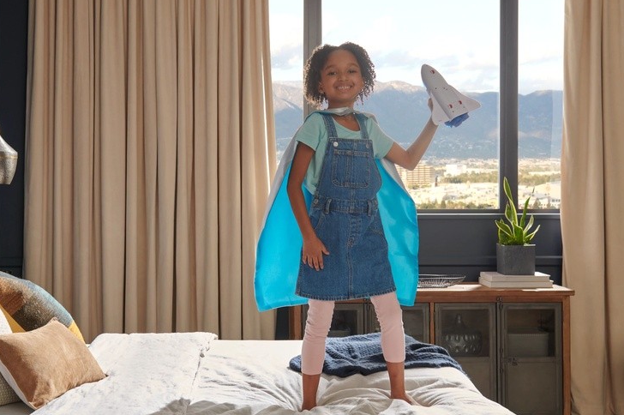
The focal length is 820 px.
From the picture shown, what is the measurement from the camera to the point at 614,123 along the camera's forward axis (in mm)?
4104

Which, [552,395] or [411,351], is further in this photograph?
[552,395]

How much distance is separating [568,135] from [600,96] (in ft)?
0.78

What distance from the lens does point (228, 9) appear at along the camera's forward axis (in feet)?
13.1

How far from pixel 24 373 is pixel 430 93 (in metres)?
1.42

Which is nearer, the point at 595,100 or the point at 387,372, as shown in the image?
the point at 387,372

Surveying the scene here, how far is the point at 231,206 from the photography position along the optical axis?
396 cm

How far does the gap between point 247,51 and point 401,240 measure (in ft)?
5.55

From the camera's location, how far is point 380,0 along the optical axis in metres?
4.35

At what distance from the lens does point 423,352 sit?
2713 millimetres

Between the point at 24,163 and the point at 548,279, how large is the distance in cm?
261

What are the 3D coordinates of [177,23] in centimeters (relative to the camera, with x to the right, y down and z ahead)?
(-66, -89, 399)

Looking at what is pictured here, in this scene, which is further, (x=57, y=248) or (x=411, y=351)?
(x=57, y=248)

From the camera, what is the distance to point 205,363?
105 inches

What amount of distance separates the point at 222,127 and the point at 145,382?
1904 mm

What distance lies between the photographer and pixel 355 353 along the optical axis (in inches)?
106

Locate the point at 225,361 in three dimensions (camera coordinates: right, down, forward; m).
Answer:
(-0.29, 0.51, 2.70)

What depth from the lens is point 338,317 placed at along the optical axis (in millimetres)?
3810

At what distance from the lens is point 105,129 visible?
12.8 ft

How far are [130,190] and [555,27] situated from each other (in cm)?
236

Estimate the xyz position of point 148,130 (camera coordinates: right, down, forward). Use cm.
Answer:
(-80, -37, 397)
